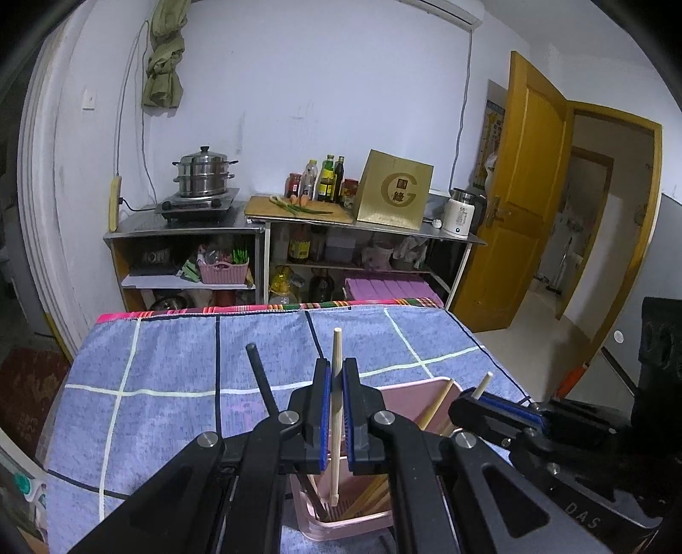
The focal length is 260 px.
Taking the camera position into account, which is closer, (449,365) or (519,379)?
(449,365)

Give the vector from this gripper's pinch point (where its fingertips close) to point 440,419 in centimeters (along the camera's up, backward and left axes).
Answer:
(-8.1, -8.9, -9.9)

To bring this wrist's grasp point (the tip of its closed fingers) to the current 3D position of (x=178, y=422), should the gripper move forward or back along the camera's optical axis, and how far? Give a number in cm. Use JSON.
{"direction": "forward", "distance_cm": 12.5}

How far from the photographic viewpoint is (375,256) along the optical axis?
1496 millimetres

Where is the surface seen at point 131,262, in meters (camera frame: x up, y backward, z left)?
(0.175, -0.969, 1.005)

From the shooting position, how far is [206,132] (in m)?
1.058

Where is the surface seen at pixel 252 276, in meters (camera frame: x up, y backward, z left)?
(0.096, -1.099, 0.375)

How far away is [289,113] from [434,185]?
977 mm

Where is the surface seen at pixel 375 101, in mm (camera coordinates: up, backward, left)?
(1094, -1141, -209)

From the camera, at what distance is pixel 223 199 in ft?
3.115

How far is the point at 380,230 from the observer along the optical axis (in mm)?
1068

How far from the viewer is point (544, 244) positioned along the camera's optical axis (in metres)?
1.502

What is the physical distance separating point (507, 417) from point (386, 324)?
1.313 feet

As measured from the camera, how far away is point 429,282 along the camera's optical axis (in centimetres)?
160.1

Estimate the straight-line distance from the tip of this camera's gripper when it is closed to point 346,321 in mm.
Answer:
350

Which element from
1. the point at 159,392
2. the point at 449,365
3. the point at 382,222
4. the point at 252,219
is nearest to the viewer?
the point at 159,392

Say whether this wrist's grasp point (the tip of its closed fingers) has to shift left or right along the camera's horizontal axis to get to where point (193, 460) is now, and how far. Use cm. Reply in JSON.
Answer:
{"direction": "left", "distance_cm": 4.1}

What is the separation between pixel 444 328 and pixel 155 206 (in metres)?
1.418

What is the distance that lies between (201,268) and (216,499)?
112.8 cm

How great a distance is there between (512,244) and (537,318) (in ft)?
4.387

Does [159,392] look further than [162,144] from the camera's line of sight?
No

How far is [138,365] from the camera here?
306 mm

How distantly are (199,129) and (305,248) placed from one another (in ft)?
3.009

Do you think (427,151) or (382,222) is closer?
(382,222)

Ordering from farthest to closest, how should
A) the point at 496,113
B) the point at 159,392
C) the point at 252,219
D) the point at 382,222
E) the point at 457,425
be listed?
the point at 496,113 > the point at 382,222 > the point at 252,219 > the point at 159,392 > the point at 457,425

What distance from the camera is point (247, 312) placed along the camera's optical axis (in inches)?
17.57

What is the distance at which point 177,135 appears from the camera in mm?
1011
